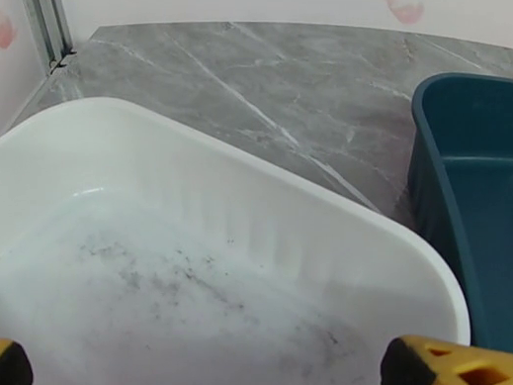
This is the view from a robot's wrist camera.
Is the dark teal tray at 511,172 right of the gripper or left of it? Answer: It's right for the dark teal tray at 511,172.
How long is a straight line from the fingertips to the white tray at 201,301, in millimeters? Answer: 114 millimeters.
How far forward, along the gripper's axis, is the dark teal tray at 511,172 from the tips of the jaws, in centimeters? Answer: I'd say 14.7 centimeters.
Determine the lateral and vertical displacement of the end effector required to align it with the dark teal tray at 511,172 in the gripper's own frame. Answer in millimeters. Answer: Move 216 millimeters to the right and 31 millimeters down.
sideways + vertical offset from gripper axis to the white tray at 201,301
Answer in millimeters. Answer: The alignment correction needed for the white tray at 201,301 in the tool frame is 6 millimeters to the left and 71 millimeters down.
